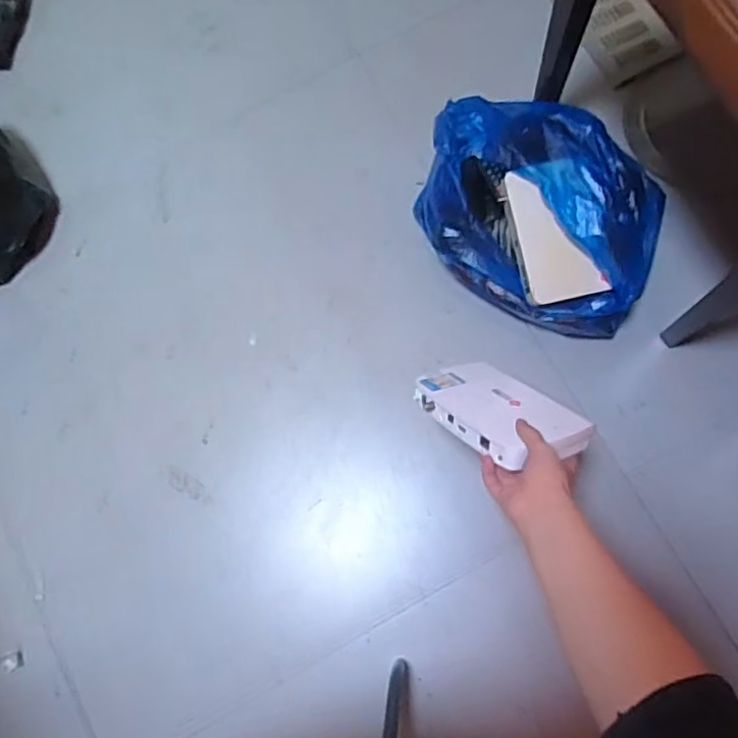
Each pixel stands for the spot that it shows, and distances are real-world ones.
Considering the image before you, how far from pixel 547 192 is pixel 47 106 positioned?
2.613ft

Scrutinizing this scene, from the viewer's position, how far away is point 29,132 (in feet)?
3.366

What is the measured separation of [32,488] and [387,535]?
0.505 m

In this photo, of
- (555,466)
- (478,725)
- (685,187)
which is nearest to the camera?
(555,466)

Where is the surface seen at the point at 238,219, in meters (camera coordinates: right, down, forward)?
(-0.199, -0.227, 0.992)

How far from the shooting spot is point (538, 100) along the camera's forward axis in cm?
89.9

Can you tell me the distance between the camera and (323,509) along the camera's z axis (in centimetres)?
87.6

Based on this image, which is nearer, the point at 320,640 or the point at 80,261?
the point at 320,640

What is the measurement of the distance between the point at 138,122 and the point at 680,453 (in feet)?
3.129

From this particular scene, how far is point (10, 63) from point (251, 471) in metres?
0.767

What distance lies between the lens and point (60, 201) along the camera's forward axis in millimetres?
1005

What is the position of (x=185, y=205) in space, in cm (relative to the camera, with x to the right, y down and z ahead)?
(-28.0, -24.9, 99.5)

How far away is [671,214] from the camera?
0.930 meters

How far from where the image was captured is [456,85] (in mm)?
962

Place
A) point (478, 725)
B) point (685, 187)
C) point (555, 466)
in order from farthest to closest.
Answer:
point (685, 187), point (478, 725), point (555, 466)

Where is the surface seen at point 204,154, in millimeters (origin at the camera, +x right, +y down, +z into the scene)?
(-255, -333, 1015)

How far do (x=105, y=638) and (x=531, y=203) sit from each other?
0.815 meters

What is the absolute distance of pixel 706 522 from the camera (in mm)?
816

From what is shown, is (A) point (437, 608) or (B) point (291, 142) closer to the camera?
(A) point (437, 608)

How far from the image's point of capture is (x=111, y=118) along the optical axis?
1.032 m

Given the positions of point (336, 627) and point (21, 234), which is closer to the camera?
point (336, 627)

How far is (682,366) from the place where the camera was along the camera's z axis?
2.823 feet

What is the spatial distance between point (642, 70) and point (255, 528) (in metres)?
0.889
